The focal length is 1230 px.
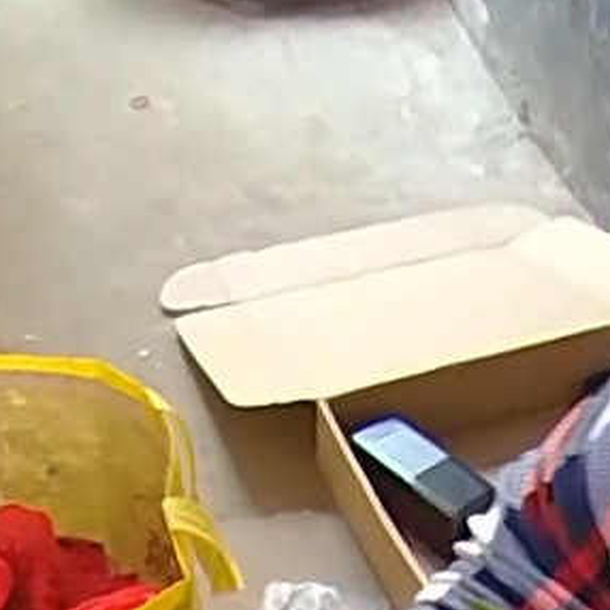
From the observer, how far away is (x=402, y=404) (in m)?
1.054

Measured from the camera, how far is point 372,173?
4.704ft

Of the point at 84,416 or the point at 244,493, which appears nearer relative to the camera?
the point at 84,416

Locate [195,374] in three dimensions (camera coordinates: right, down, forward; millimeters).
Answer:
(-99, 62, 1103)

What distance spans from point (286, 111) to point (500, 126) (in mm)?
256

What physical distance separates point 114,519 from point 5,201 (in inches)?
20.76

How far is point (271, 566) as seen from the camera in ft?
3.390

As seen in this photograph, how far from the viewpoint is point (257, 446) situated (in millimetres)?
1031

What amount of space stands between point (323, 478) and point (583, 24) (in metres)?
0.590

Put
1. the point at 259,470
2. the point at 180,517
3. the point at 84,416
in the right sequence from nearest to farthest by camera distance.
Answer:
the point at 180,517 < the point at 84,416 < the point at 259,470

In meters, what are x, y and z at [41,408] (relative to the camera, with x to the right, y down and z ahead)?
(-0.175, 0.069, 0.814)

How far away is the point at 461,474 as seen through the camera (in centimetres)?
101.2

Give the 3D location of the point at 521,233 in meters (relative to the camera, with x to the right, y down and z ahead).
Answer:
(0.227, -0.075, 1.309)

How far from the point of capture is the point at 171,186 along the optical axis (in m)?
1.383

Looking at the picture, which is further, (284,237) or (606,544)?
(284,237)

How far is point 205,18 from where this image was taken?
64.83 inches

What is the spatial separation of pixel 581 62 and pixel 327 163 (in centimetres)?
30.4

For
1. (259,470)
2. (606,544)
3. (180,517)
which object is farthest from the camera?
(259,470)

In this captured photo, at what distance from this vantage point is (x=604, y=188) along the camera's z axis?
128.5 centimetres

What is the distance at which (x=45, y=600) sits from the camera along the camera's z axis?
80.6cm

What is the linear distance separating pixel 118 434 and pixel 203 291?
1.475 ft

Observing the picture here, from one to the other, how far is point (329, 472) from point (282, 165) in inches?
19.36
